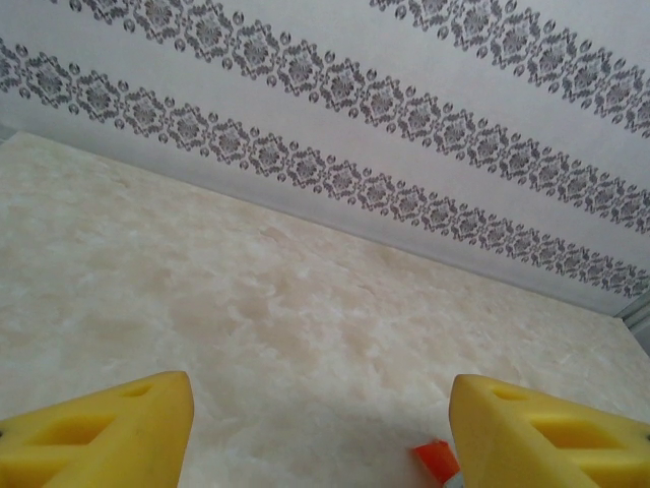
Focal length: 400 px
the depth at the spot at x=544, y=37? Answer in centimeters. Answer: 50.3 cm
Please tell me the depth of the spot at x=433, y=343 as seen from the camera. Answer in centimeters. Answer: 54.4 cm
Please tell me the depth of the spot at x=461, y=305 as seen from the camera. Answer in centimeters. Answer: 63.1 cm
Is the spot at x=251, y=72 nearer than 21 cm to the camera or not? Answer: no
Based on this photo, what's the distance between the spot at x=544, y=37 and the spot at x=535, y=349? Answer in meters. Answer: 0.448 m
